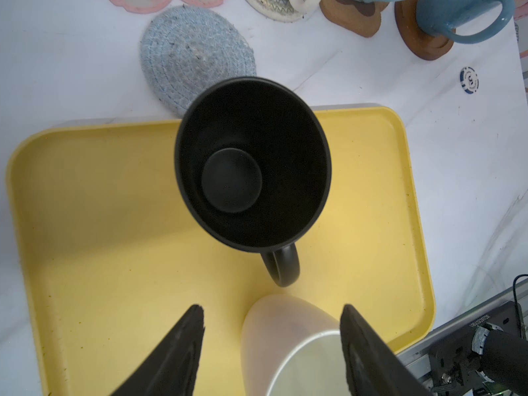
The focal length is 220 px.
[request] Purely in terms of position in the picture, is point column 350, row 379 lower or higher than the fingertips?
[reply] lower
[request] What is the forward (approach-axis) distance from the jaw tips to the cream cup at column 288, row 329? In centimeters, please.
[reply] approx. 3cm
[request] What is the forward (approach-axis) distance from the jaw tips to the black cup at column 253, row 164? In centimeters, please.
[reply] approx. 14cm
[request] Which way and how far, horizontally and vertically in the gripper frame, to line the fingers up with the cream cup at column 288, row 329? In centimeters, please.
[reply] right by 1cm and down by 5cm
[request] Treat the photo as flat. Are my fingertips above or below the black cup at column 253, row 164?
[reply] below
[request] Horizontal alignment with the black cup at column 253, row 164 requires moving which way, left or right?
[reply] left
